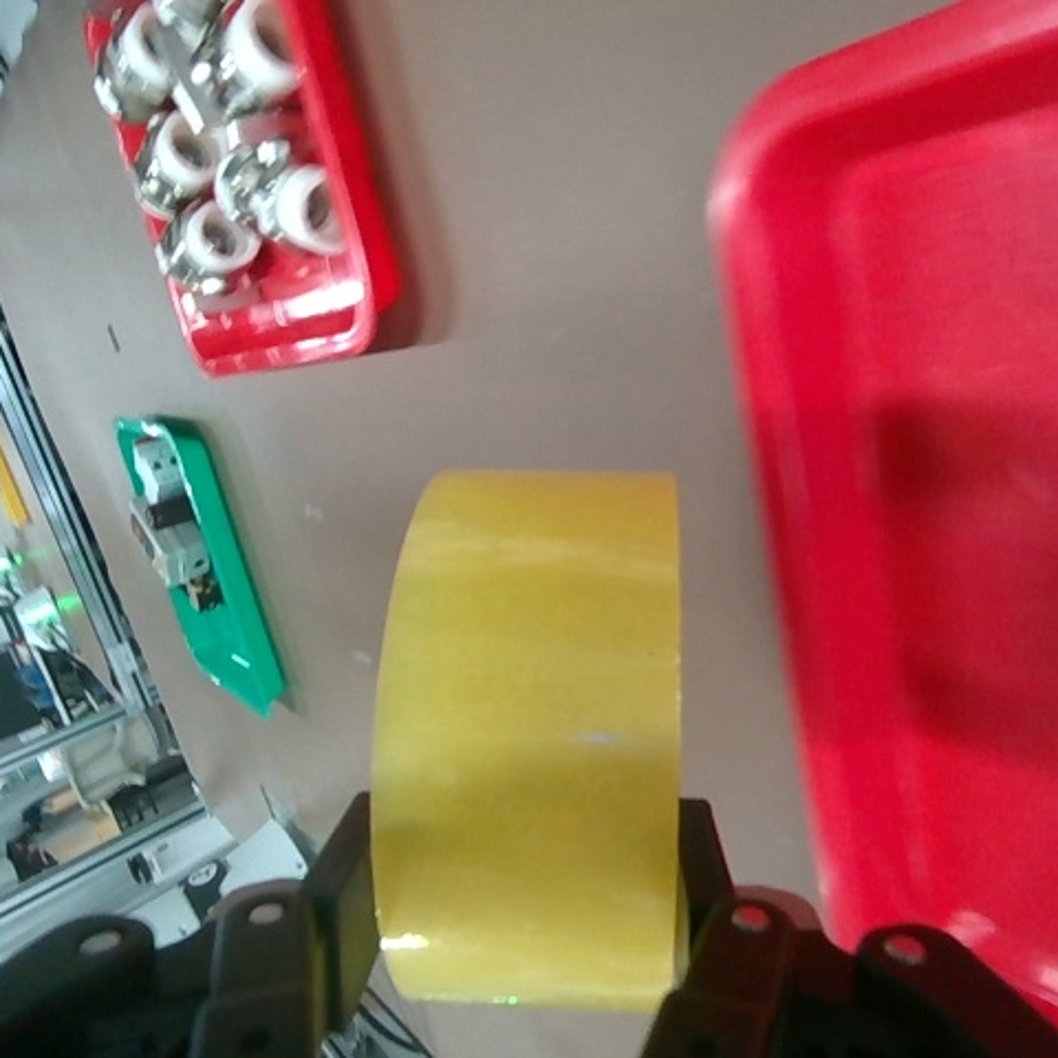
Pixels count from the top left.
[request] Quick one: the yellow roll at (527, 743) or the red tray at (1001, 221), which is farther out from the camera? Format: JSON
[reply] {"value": "red tray"}
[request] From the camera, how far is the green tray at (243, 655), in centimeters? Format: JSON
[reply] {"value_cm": 98.8}
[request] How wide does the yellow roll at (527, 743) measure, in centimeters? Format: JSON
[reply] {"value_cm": 4.6}
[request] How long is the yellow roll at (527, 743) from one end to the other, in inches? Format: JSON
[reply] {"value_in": 3.4}
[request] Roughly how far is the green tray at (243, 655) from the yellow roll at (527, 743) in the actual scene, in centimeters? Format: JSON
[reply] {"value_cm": 95.5}
